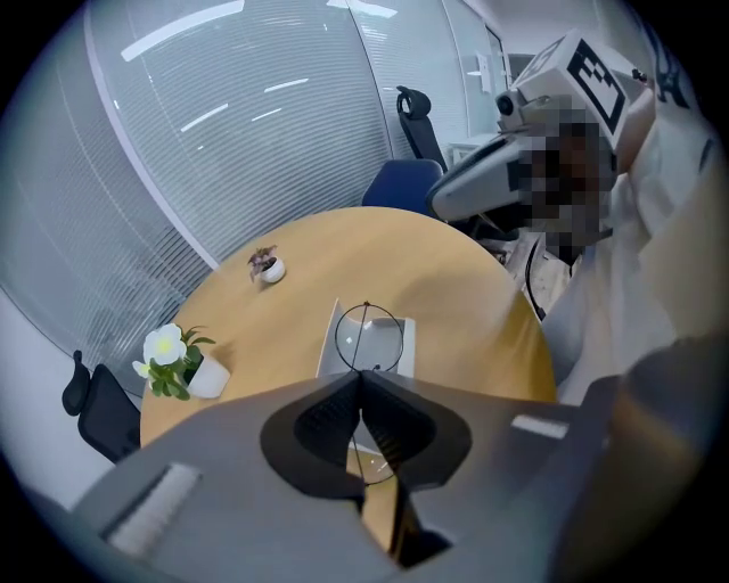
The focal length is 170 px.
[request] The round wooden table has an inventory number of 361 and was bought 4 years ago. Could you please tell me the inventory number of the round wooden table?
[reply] The inventory number of the round wooden table is 361.
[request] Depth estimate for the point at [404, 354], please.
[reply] about 19.2 cm
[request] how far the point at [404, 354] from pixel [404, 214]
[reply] about 38.2 cm
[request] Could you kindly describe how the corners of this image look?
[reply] The corners are black, as the picture has the rounded, distorted view of a fisheye lens.
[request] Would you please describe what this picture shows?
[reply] A dark gripper holds a pair of thin-framed round glasses above an open, light-coloured container on a round wooden table with two small potted plants, in a room with glass walls and office chairs, while another device with a black-and-white marker is visible at the upper right.
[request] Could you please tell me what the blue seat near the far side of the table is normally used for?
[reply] Sitting on
